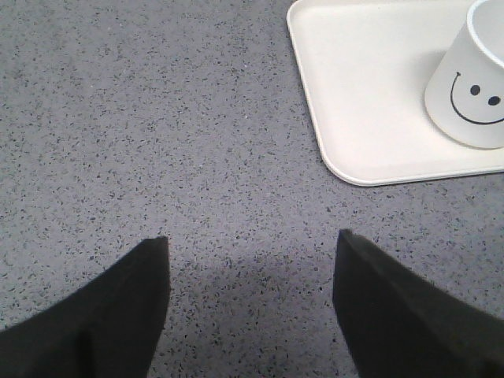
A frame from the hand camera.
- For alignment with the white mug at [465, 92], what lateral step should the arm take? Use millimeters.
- 166 mm right.
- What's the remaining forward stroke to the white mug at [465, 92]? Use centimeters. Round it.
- Approximately 20 cm.
